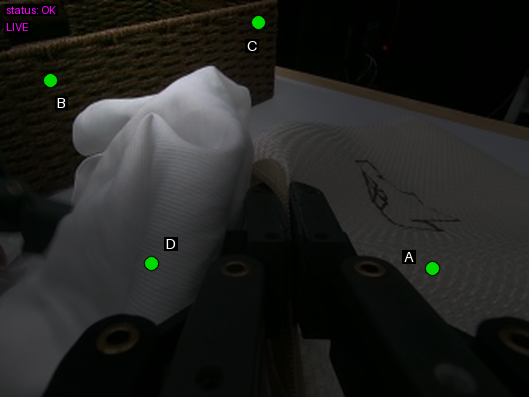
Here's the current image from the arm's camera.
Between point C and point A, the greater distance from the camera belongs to point C.
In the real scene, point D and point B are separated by 25.2 cm, point to point.
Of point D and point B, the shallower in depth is point D.
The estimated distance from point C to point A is 32.2 cm.
